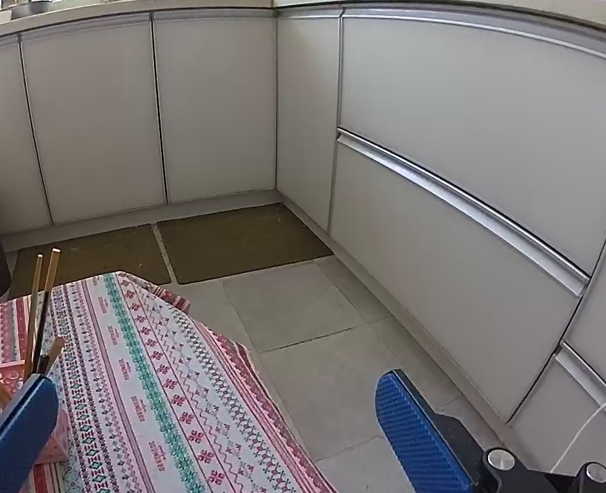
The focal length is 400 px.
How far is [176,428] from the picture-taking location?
0.393 metres

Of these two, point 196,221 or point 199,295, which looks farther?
point 196,221

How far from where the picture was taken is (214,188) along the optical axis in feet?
4.425

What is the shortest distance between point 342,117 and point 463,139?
1.311 ft

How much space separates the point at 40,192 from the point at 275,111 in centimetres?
82.6

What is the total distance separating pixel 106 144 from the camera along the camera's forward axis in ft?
3.581

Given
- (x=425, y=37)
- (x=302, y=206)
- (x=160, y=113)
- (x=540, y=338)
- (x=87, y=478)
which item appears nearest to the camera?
(x=87, y=478)

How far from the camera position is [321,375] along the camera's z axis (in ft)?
2.691

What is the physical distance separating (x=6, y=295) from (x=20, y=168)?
0.401 metres

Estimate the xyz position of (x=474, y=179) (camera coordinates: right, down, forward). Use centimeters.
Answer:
(30.3, -11.7, 64.3)

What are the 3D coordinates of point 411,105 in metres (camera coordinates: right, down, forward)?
(0.227, -0.279, 0.745)

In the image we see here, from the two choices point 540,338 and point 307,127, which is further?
point 307,127

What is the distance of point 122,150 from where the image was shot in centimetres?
112.5

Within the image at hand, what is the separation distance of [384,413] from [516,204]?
1.879 feet

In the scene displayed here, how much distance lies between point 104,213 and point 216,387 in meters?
0.971

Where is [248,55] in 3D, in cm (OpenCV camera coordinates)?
(-15.0, -61.3, 116.8)

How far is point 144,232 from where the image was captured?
1.275m

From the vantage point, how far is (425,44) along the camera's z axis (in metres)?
0.658

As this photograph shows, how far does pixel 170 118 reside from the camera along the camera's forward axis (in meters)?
1.151

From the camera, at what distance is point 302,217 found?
1374 millimetres

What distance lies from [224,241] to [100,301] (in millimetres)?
716

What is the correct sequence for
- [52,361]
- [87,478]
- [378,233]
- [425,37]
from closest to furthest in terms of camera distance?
[52,361] < [87,478] < [425,37] < [378,233]
